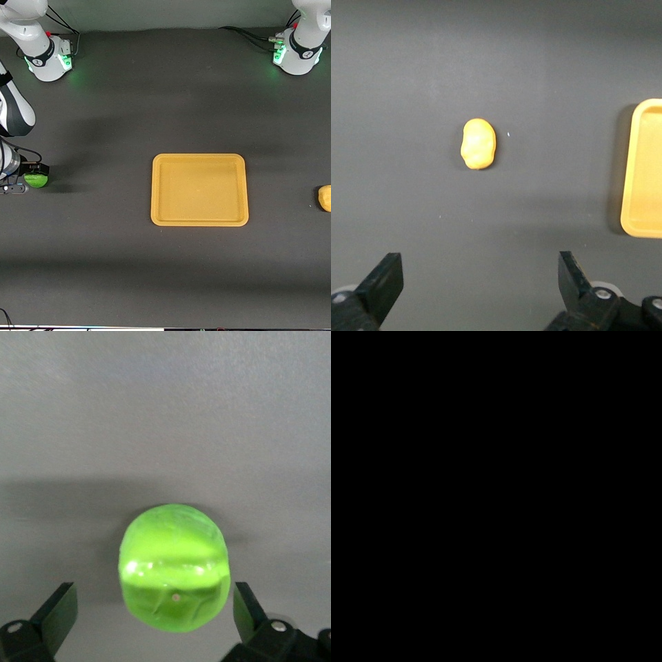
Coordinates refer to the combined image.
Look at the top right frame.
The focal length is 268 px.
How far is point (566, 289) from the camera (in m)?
0.134
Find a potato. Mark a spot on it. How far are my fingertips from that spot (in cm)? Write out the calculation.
Where the fingertips would meet: pixel (481, 269), depth ~ 16.4 cm
Potato: pixel (479, 143), depth ~ 49.4 cm
Ahead = object depth - fingertip depth = 49.4 - 16.4 = 33.0 cm
Right of the fingertips ~ -2.4 cm
Down from the fingertips ~ -10.8 cm
Total distance = sqrt(ahead**2 + right**2 + down**2) = sqrt(33.0**2 + (-2.4)**2 + (-10.8)**2) = 34.8 cm
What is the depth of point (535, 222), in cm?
54.9
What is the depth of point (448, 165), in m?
0.538
